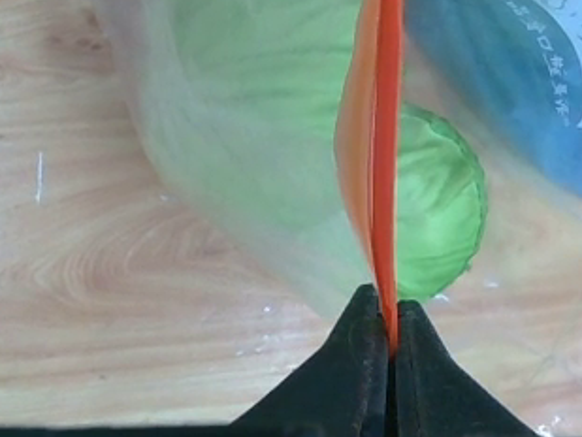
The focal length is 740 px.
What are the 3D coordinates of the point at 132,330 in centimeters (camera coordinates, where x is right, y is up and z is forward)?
(-7.4, -5.3, 36.3)

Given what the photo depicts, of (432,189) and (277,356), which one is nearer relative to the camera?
(432,189)

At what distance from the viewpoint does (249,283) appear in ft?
1.232

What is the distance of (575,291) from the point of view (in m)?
0.435

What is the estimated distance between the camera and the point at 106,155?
34.8 centimetres

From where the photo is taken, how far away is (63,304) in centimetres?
35.2

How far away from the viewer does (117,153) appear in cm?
34.9

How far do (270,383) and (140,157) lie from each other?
133 millimetres

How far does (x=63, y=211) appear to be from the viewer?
0.346 meters

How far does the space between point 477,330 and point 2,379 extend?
247 mm

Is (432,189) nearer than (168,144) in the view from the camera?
Yes

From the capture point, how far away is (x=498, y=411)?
86mm

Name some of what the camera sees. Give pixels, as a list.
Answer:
- red-orange zipper (368,81)

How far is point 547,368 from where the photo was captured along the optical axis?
0.438 meters

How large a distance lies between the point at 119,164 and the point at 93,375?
0.328ft

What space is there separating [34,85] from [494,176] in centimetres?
23.8

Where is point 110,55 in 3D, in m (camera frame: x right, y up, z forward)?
(-0.079, 0.073, 0.342)

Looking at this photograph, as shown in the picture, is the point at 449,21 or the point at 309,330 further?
the point at 309,330
